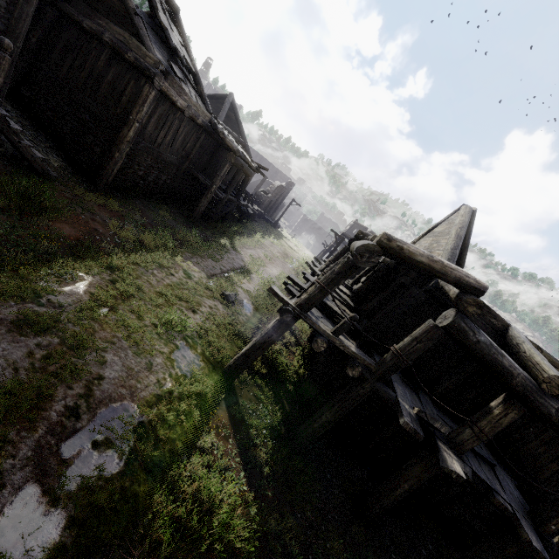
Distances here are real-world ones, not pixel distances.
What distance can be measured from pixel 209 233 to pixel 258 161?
4429 cm

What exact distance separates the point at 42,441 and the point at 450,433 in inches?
301

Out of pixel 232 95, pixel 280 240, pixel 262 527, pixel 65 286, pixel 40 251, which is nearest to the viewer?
pixel 262 527

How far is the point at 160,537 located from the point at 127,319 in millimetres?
4246

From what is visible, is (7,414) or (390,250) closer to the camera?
(7,414)

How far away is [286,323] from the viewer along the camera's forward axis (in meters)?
6.82

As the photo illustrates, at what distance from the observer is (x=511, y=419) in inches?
231

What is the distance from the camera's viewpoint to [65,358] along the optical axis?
4.80 metres

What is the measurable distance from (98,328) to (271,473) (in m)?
4.71

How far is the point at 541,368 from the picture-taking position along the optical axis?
5.93 meters

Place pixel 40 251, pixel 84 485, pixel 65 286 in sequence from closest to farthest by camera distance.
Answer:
pixel 84 485 < pixel 65 286 < pixel 40 251

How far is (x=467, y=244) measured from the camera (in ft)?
40.8

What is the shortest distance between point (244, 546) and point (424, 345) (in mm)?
4982

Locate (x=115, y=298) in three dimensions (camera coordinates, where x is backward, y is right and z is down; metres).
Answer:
(-6.85, -4.01, 0.46)

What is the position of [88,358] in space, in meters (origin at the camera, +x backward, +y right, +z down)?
(-5.07, -3.46, 1.43)

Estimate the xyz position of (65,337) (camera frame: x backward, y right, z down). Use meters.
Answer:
(-5.11, -3.91, 1.06)

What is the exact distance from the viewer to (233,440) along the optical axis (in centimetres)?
613

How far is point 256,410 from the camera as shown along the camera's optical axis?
7.37 m

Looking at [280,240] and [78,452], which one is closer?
[78,452]

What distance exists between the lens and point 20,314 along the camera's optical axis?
4.86m

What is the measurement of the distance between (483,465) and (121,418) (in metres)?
8.01

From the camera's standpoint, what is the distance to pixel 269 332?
274 inches

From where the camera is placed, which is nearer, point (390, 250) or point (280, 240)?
point (390, 250)
